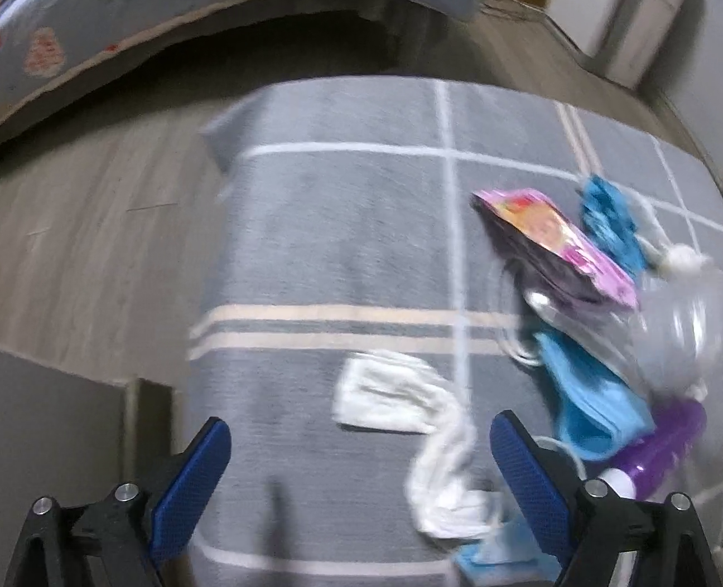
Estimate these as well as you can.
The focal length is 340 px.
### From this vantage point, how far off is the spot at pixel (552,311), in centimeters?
Approximately 15.1 cm

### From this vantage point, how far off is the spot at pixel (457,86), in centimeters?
Approximately 25.0 cm

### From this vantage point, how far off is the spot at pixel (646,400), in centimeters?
Approximately 12.8 cm

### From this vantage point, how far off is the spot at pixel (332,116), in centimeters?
Approximately 23.1 cm

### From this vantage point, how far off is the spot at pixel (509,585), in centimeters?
Approximately 11.5 cm

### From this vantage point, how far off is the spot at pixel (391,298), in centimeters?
Approximately 17.7 cm

